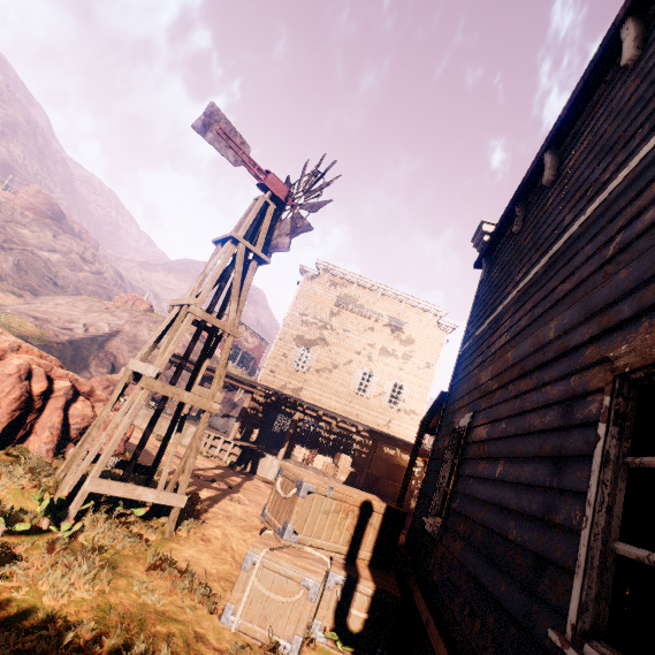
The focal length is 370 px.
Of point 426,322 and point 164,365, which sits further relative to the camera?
point 426,322

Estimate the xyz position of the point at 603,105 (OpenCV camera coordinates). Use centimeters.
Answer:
(305, -244, 404)

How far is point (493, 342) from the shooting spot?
17.4ft

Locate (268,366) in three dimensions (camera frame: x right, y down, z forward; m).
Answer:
(-3.46, 2.37, 22.02)

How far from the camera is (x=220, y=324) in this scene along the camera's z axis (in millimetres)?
7005

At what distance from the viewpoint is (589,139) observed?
13.3 feet

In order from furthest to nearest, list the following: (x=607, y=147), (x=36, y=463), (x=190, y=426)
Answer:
(x=190, y=426), (x=36, y=463), (x=607, y=147)

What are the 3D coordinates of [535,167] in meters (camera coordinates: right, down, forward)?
(3.13, -2.39, 5.51)

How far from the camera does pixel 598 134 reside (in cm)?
391

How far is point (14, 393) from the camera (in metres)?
7.10

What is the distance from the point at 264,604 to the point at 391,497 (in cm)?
1566

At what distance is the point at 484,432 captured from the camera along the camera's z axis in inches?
170

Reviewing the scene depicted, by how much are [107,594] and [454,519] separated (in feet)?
13.1

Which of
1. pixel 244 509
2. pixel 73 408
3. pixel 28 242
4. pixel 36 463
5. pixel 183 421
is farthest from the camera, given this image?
pixel 28 242

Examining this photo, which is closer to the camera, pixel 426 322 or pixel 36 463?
pixel 36 463

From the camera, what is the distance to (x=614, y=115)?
3.59 m

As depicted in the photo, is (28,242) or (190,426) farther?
(28,242)

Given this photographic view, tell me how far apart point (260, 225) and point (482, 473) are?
21.9 feet

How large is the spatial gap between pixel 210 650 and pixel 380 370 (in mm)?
19270

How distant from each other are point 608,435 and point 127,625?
4677 mm

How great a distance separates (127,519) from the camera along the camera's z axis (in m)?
5.89

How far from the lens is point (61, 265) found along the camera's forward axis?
6226cm

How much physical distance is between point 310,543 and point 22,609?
315cm
